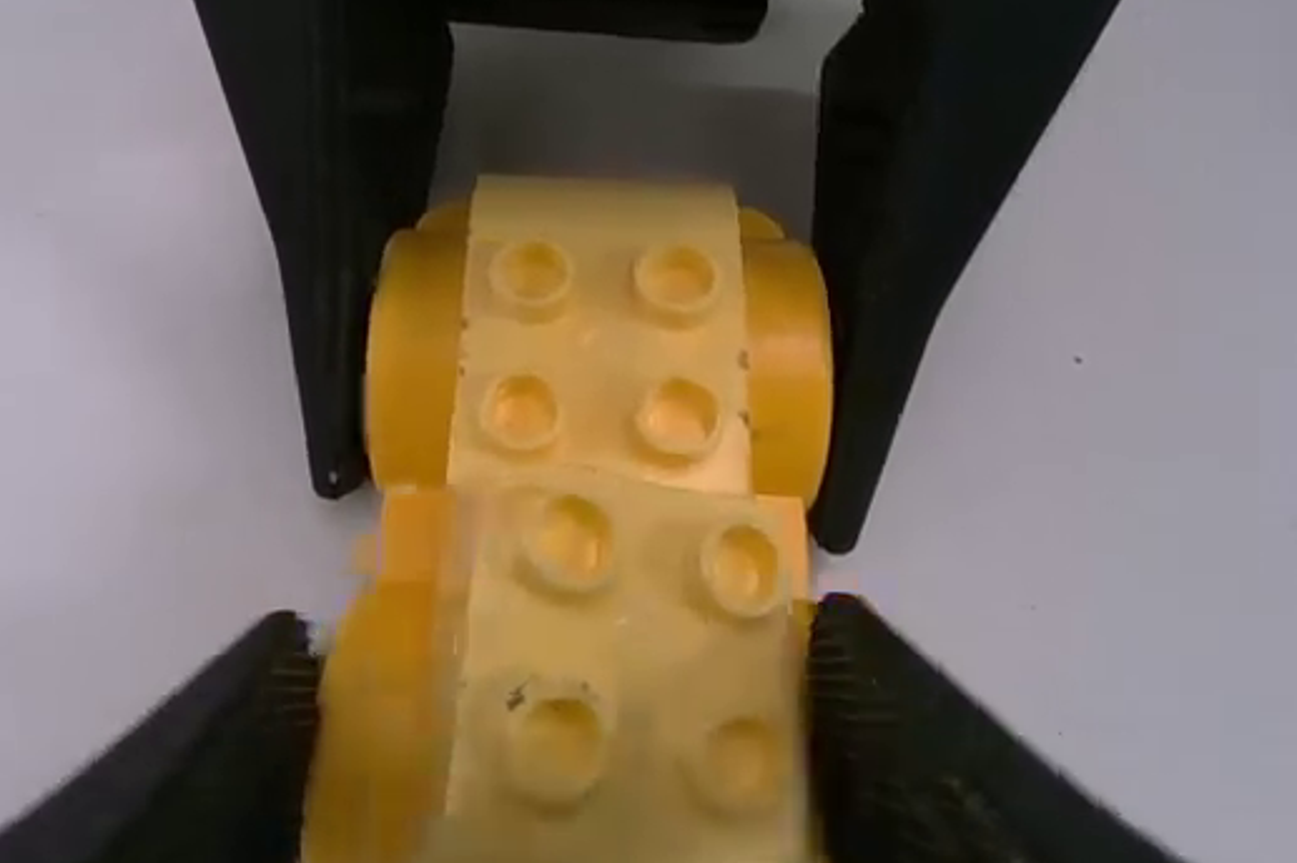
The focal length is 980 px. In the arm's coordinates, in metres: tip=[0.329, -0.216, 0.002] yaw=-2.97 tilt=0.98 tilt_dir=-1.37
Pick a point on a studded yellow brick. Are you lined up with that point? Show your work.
Studded yellow brick: at (600, 698)
Spot straight below the gripper: (563, 658)
Offset right in the image ≈ 0.004 m
Offset up in the image ≈ -0.006 m
Image right, in the arm's axes = (cos(yaw), sin(yaw)) = (cos(-2.97), sin(-2.97)) = (-0.985, -0.171)
Image up, in the arm's axes = (-sin(yaw), cos(yaw)) = (0.171, -0.985)
Move = offset right × image right + offset up × image up = 0.004 × (-0.985, -0.171) + (-0.006) × (0.171, -0.985) = (-0.005, 0.005) m
Target = tip + move = (0.329, -0.216) + (-0.005, 0.005) = (0.324, -0.211) m
Distance to move = √((-0.005)² + 0.005²) = 0.007 m
Lined up (within 0.02 m)? 0.007 < 0.02, so yes
